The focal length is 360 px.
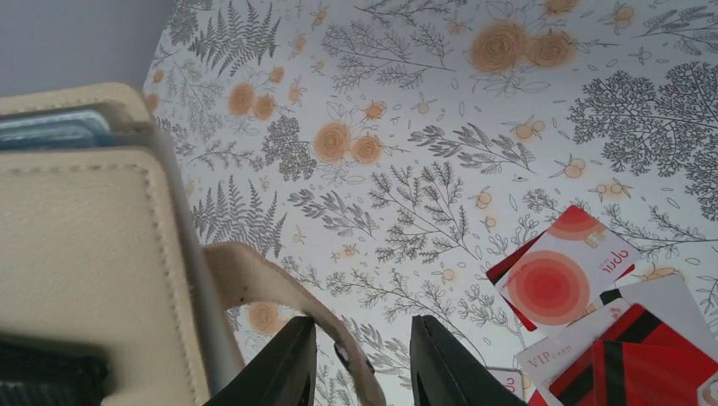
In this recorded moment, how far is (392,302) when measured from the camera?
32.2 centimetres

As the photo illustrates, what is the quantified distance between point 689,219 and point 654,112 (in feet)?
0.251

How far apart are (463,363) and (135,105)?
0.260 ft

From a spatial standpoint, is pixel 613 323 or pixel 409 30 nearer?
pixel 613 323

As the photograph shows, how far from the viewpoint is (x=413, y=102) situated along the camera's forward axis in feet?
1.096

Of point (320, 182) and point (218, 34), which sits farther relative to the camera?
point (218, 34)

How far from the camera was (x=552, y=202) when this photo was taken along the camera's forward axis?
274 millimetres

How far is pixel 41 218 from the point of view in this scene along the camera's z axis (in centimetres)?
6.6

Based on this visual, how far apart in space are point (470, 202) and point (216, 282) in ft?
0.809

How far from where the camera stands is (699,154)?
238 mm

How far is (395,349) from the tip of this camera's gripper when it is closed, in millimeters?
240

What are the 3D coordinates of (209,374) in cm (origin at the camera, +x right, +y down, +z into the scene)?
(-3.8, 4.2, 9.0)

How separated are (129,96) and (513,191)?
27.3cm

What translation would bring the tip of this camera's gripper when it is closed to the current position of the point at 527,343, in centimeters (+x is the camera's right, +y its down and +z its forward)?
(12.4, 6.9, 17.6)

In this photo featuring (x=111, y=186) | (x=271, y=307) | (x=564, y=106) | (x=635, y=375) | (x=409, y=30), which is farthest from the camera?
(x=271, y=307)

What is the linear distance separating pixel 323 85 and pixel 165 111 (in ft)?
0.849

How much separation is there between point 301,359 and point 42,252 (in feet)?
0.182

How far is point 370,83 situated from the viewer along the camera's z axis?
1.170 ft

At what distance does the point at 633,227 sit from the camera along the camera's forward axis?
249 mm

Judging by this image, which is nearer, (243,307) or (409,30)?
(409,30)

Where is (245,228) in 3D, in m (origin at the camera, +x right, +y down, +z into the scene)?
(-0.129, 0.025, 0.409)

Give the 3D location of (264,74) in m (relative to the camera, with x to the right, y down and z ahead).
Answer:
(-0.112, -0.154, 0.422)

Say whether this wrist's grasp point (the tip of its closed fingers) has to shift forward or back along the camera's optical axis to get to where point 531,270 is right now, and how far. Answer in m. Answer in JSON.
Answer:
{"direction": "forward", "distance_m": 0.178}

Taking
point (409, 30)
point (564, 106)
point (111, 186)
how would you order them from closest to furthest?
point (111, 186)
point (564, 106)
point (409, 30)

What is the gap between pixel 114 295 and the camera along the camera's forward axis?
0.076m

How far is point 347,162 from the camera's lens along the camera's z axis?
1.177 feet

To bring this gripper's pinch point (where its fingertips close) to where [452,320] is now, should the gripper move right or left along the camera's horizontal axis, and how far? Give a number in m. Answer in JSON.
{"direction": "right", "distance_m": 0.073}
